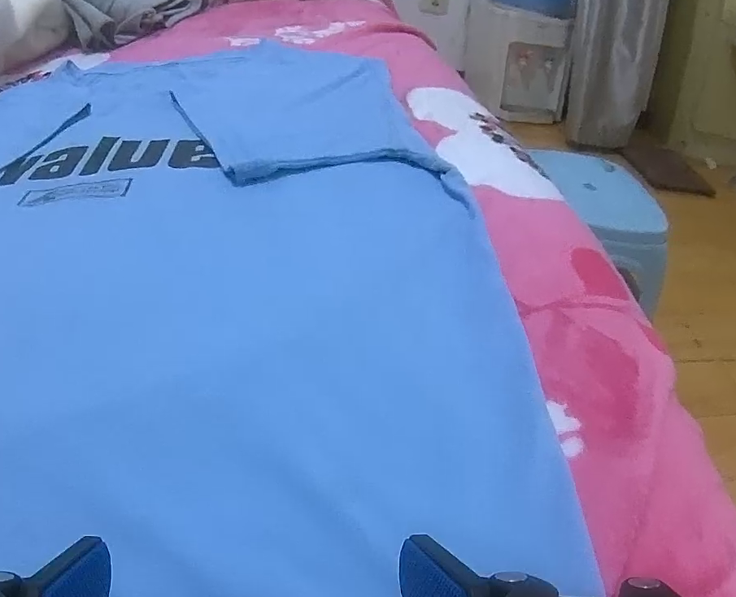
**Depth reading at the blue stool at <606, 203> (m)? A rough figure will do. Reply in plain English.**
The camera sees the blue stool at <606, 203> at a depth of 0.86 m.

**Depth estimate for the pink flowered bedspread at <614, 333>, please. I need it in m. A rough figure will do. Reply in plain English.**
Looking through the camera, the pink flowered bedspread at <614, 333> is about 0.28 m away.

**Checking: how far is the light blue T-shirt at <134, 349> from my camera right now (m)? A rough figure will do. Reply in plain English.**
In camera coordinates, the light blue T-shirt at <134, 349> has a depth of 0.24 m.

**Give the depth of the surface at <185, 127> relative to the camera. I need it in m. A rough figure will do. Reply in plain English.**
The surface at <185, 127> is at a depth of 0.42 m.

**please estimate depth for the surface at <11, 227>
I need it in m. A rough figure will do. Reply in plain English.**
The distance between the lens and the surface at <11, 227> is 0.31 m.

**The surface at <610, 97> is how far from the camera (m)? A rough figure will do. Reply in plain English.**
From the viewpoint of this photo, the surface at <610, 97> is 1.51 m away.

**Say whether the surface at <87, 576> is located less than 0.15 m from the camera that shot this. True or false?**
True.

